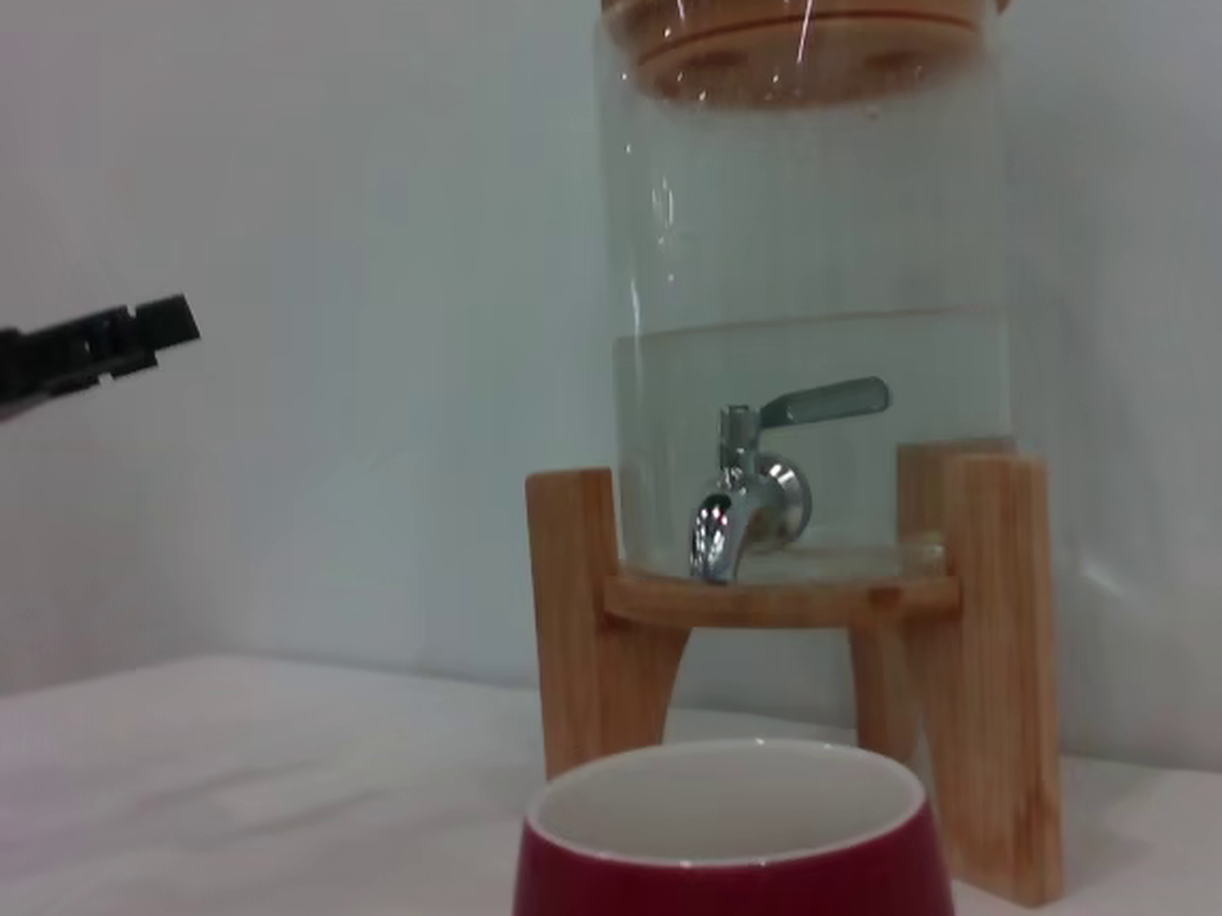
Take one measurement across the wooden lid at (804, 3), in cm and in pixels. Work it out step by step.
Physical span: about 14.8 cm
Opposite edges: (602, 3), (1008, 3)
Apparent span = 1008 - 602 = 406 px
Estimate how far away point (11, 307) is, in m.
1.080
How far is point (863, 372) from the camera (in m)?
0.433
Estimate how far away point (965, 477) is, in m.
0.424
